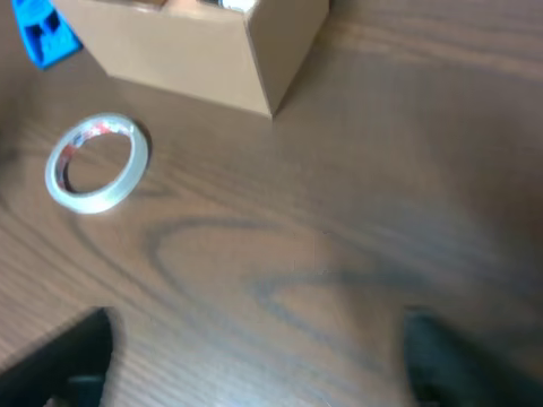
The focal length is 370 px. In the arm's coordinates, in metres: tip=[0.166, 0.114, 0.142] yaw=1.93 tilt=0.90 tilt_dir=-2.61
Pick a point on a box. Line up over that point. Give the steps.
Box: pixel (212, 52)
Spot straight below the gripper: (309, 363)
Gap right in the image ≈ -0.053 m
Gap up in the image ≈ 0.207 m
Image right, in the arm's axes = (cos(yaw), sin(yaw)) = (cos(1.93), sin(1.93)) = (-0.352, 0.936)
Image up, in the arm's axes = (-sin(yaw), cos(yaw)) = (-0.936, -0.352)
Move = gap right · image right + gap up · image up = -0.053 · (-0.352, 0.936) + 0.207 · (-0.936, -0.352) = (-0.175, -0.122) m
Goal = tip + move = (0.166, 0.114) + (-0.175, -0.122) = (-0.009, -0.008) m
Length of the move = √((-0.175)² + (-0.122)²) = 0.213 m
Lined up before moving (within 0.02 m)? 0.213 ≥ 0.02, so no
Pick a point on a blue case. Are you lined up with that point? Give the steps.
Blue case: pixel (51, 41)
Spot straight below the gripper: (309, 363)
Gap right in the image ≈ -0.269 m
Gap up in the image ≈ 0.334 m
Image right, in the arm's axes = (cos(yaw), sin(yaw)) = (cos(1.93), sin(1.93)) = (-0.352, 0.936)
Image up, in the arm's axes = (-sin(yaw), cos(yaw)) = (-0.936, -0.352)
Move = gap right · image right + gap up · image up = -0.269 · (-0.352, 0.936) + 0.334 · (-0.936, -0.352) = (-0.218, -0.369) m
Goal = tip + move = (0.166, 0.114) + (-0.218, -0.369) = (-0.052, -0.255) m
Length of the move = √((-0.218)² + (-0.369)²) = 0.429 m
Lined up (within 0.02 m)? 0.429 ≥ 0.02, so no
